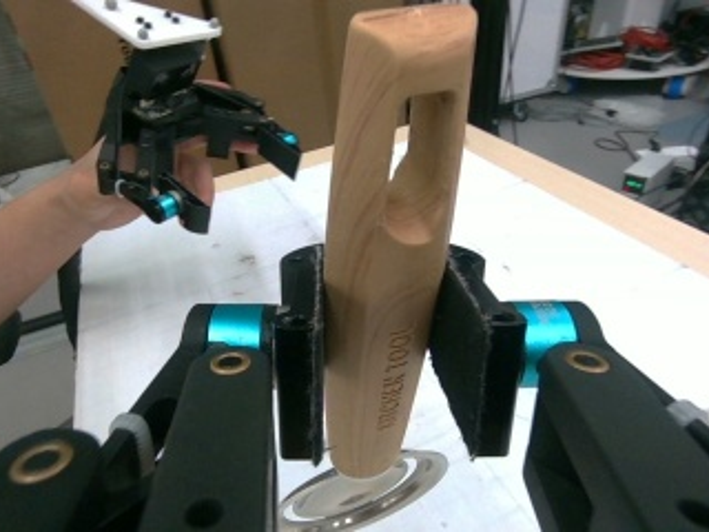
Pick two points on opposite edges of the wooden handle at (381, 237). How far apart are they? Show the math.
Actual size: about 2.1 cm
Edges: (325, 232), (447, 245)
Apparent size = sqrt((447 - 325)^2 + (245 - 232)^2) = 123 px
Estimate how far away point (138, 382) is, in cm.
37.6
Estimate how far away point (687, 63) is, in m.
2.408
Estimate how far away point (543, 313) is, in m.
0.081
